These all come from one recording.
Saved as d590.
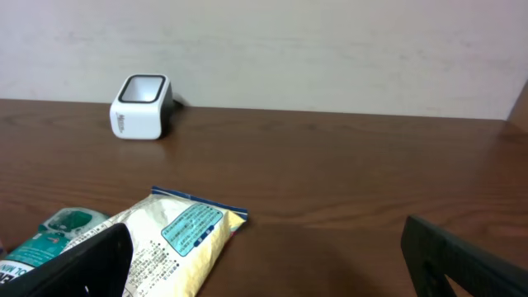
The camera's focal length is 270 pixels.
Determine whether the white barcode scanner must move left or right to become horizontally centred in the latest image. Right.
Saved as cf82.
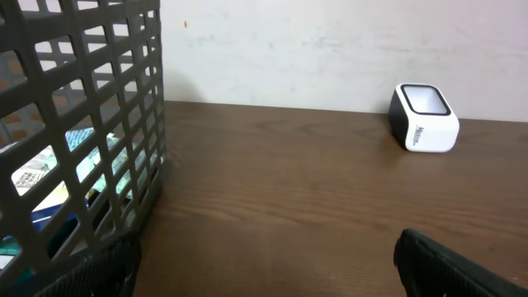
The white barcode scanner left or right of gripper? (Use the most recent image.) Right.
